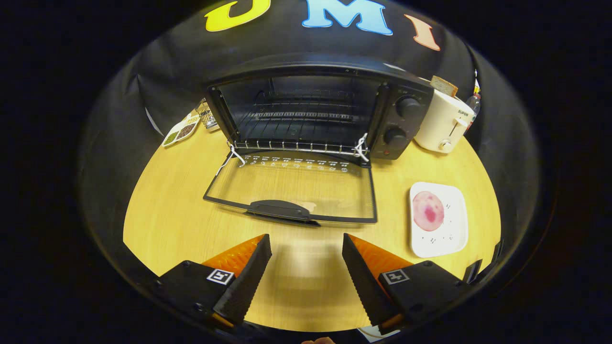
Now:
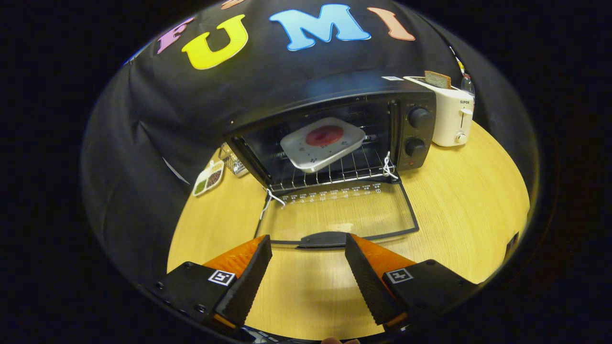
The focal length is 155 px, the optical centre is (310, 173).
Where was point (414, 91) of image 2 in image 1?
[412, 80]
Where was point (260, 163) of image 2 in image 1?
[231, 117]
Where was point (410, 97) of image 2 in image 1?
[405, 84]
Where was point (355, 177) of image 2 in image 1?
[324, 150]
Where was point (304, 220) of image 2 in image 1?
[262, 184]
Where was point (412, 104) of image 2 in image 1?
[404, 92]
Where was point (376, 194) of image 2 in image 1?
[341, 174]
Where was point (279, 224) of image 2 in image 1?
[235, 184]
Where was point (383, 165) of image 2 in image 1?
[356, 145]
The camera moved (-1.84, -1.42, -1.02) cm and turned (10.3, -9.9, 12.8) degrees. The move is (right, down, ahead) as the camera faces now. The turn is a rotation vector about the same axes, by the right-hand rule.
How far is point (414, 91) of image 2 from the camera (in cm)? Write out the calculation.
Match in image 1: (412, 80)
Lens distortion: too large to triangulate
Depth ≈ 13.9 cm
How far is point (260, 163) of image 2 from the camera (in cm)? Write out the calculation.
Match in image 1: (231, 117)
Lens distortion: too large to triangulate
Depth ≈ 27.8 cm
